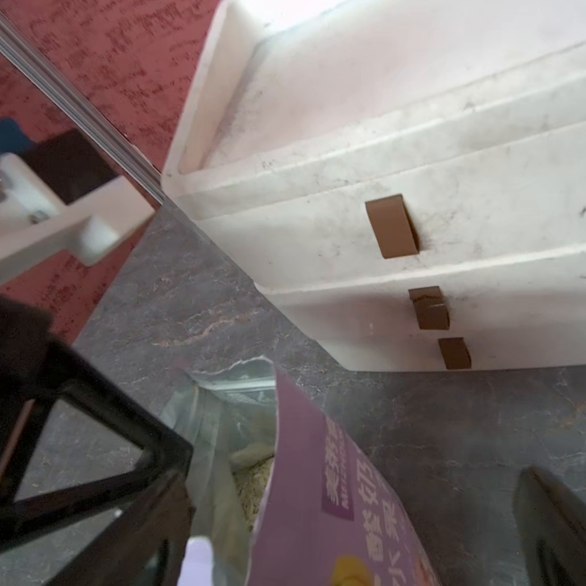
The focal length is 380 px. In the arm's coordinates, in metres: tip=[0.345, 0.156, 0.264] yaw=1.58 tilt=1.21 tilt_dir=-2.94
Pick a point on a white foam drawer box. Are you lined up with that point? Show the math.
White foam drawer box: at (460, 175)
Going straight down, the gripper lands at: (507, 577)
Offset right in the picture ≈ 0.043 m, after correcting for the viewing angle (in raw pixels, the point is left of the landing spot)
Offset up in the picture ≈ 0.125 m
Picture right, in the arm's axes = (cos(yaw), sin(yaw)) = (cos(1.58), sin(1.58)) = (-0.009, 1.000)
Picture up, in the arm's axes = (-sin(yaw), cos(yaw)) = (-1.000, -0.009)
Move = offset right × picture right + offset up × picture up = 0.043 × (-0.009, 1.000) + 0.125 × (-1.000, -0.009) = (-0.125, 0.042) m
New position = tip + move = (0.345, 0.156) + (-0.125, 0.042) = (0.220, 0.198) m
Length of the move = √((-0.125)² + 0.042²) = 0.132 m
Lined up (within 0.02 m)? 0.132 ≥ 0.02, so no
